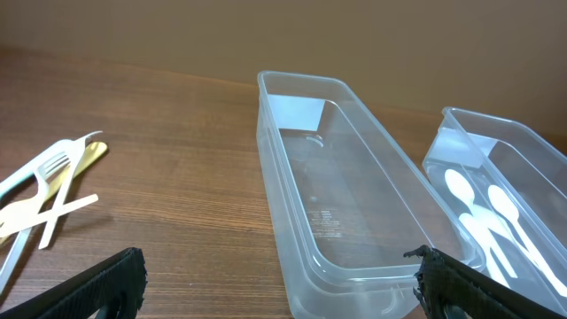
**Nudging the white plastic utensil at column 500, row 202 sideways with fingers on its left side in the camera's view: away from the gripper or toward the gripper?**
away from the gripper

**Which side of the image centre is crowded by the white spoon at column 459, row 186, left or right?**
right

